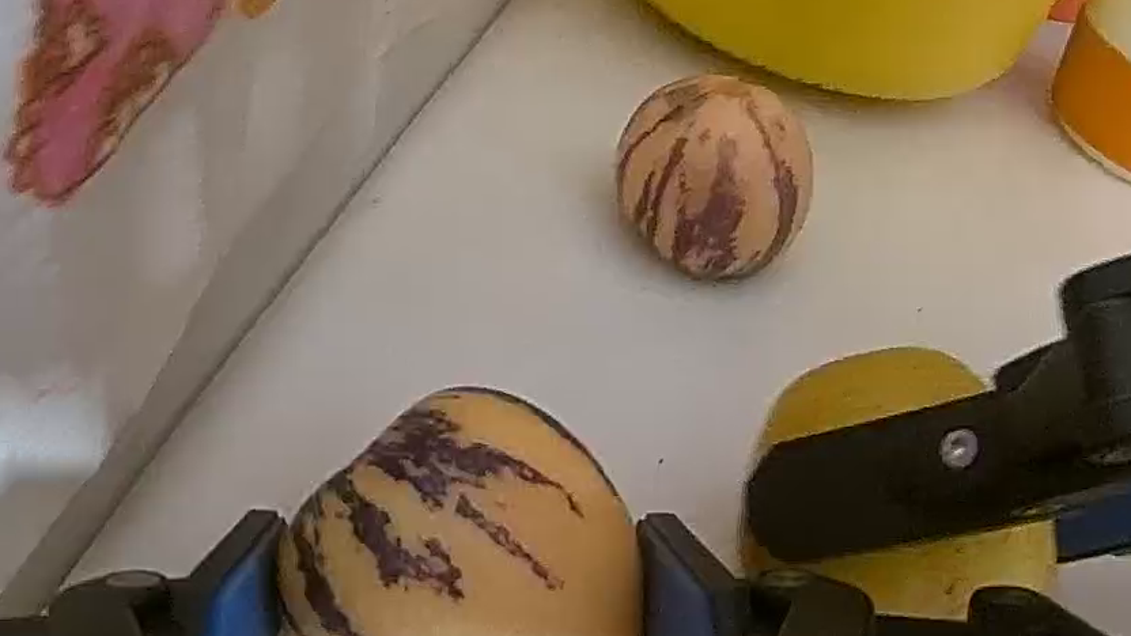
- the striped fruit at 711,163 width: 2 in
- the striped fruit at 711,163/the big round yellow fruit at 930,580 closer to camera: the big round yellow fruit
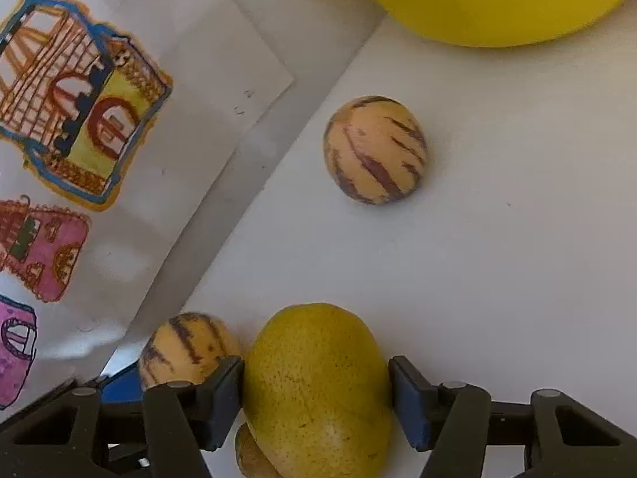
- the larger yellow-green fruit at 316,398/the striped fruit at 374,141 closer to camera: the larger yellow-green fruit
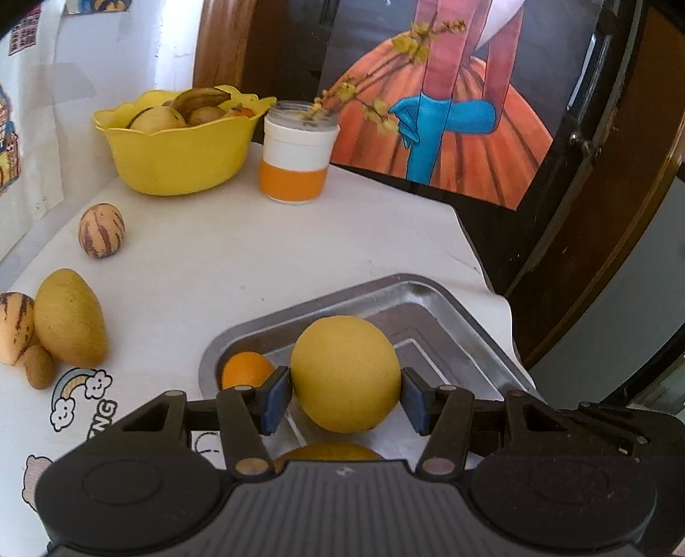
- the yellow bowl/the striped fruit at 101,229 closer to camera: the striped fruit
